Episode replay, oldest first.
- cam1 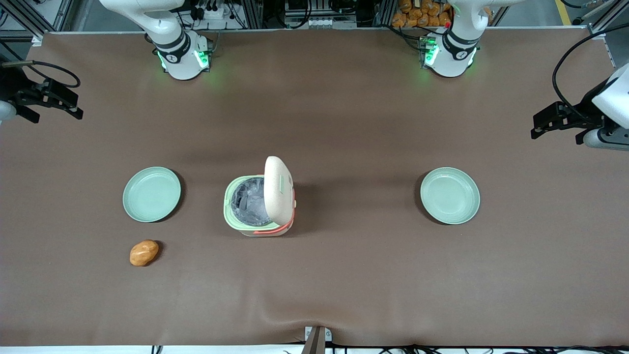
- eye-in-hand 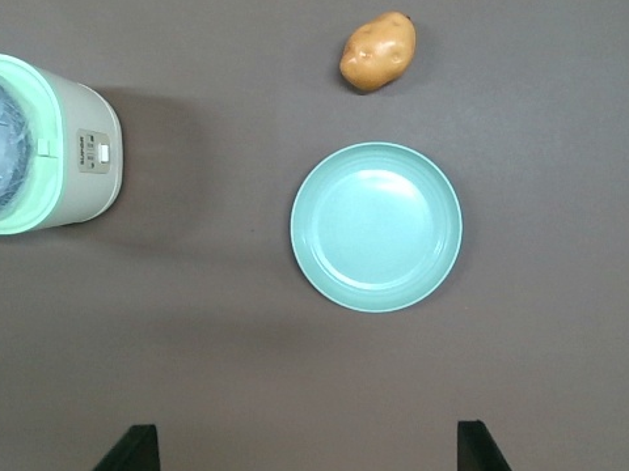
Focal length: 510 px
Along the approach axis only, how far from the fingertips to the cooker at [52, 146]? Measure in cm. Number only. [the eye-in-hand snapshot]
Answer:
30.2
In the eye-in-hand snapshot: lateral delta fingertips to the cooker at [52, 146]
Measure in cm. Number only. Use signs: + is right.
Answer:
-25.0
